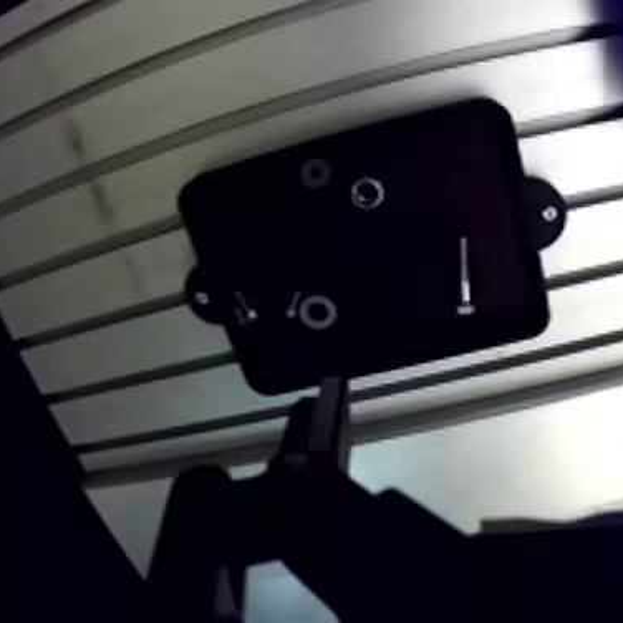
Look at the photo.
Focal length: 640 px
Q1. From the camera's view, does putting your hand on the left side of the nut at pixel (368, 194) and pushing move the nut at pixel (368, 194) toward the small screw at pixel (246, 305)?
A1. No

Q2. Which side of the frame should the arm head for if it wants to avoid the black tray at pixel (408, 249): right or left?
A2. Left

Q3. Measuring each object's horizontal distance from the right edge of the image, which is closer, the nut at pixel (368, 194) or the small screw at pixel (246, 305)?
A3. The nut

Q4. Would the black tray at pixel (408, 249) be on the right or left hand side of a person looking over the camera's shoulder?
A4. Right

